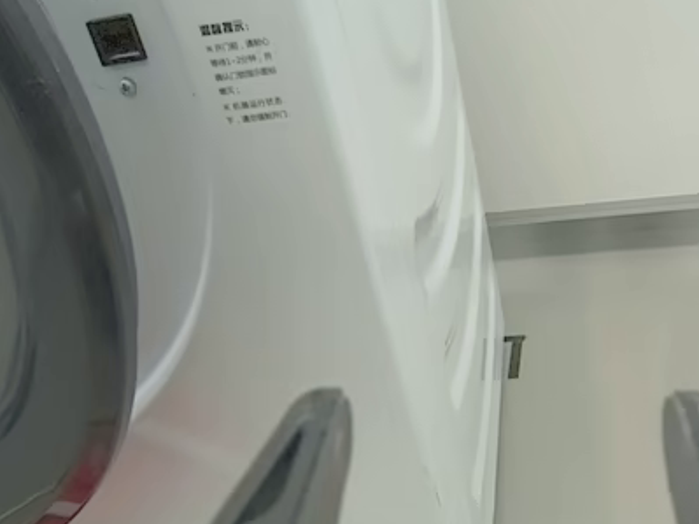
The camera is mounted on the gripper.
Question: how far behind the spot at pixel (426, 481), depth-wise, is the spot at pixel (650, 323)?
Answer: 0.411 m

Question: How far does the camera sit from the spot at pixel (95, 162)?
Answer: 0.324 m

Question: Give the depth of the spot at pixel (358, 62) relative to the camera.
Answer: 0.430 m

Question: What margin of depth does the spot at pixel (698, 16) have over the spot at pixel (391, 249)?
Answer: 0.414 m

Question: How far does the camera sit from the spot at pixel (650, 221)?
Answer: 1.099 m

Question: Report the point-to-point distance between the spot at pixel (650, 221) and the spot at pixel (95, 162).
Answer: 0.912 m

Question: How far is the spot at pixel (391, 249) from the spot at pixel (650, 323)?
Answer: 0.545 m

